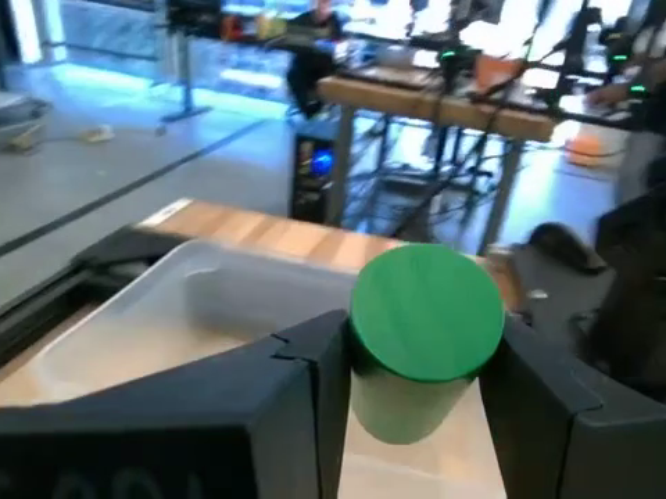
Estimate depth: the green round block at column 423, row 326. (Unit: inches) Round it. Return JSON. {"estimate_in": 3}
Estimate depth: pixel column 469, row 341. (Unit: inches) Round it. Return JSON. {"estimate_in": 3}
Estimate depth: pixel column 4, row 114. (Unit: inches) Round it. Return JSON. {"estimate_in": 130}
Estimate depth: pixel column 154, row 71. (Unit: inches) Round it. Return JSON. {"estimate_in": 175}
Estimate depth: pixel column 355, row 223. (Unit: inches) Round it. Return JSON. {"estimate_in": 86}
Estimate depth: pixel column 35, row 226. (Unit: inches) Round it. Return JSON. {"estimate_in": 86}
Range to pixel column 357, row 390? (Unit: inches) Round it. Return JSON. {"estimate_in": 4}
Taking depth into account, what's the distance between the green round block at column 423, row 326 and pixel column 4, row 114? (Unit: inches) Round it. Return JSON. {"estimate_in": 160}
